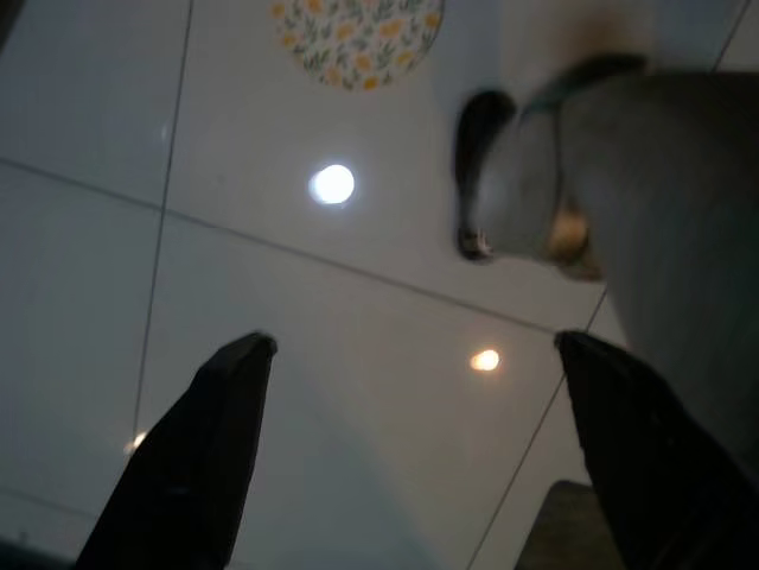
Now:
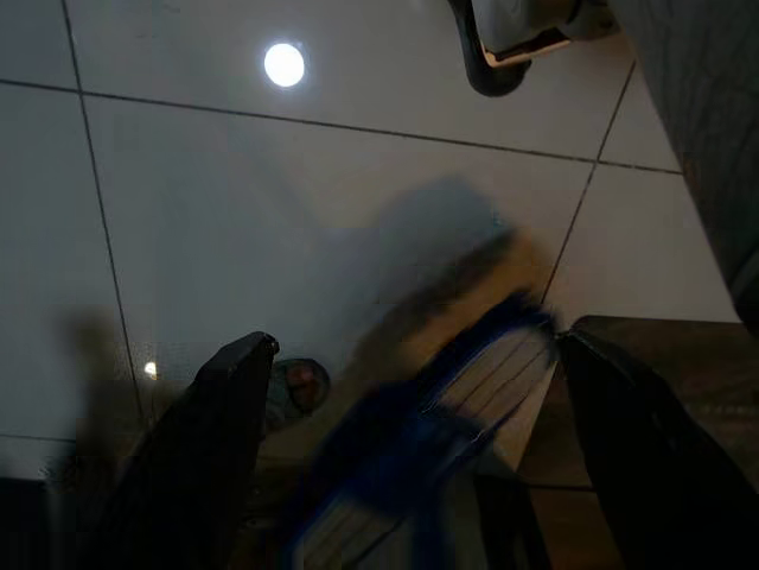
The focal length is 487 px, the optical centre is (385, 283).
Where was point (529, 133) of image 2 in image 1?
[499, 299]
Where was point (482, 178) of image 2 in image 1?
[455, 330]
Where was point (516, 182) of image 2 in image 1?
[485, 338]
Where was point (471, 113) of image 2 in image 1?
[451, 275]
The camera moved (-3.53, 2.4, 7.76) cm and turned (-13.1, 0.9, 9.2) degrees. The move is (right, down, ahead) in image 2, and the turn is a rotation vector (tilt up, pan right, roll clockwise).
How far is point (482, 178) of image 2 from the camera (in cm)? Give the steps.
Same point in image 1: (455, 330)
Lens distortion: small
Without the rotation = (455, 330) rotated by (13.1, -0.9, -9.2) degrees = (445, 207)
Parallax in x = 445 − 482 = -37 px
Pixels from centre = 445 − 385 = 60 px
Depth = (focal length × move right − pixels from centre × move ahead) ÷ parallax = (487 × (-3.53) − 60 × 7.76) ÷ (-37) = (-1719.11 − 465.6) ÷ (-37) = -2184.71 ÷ (-37) = 59.0 cm
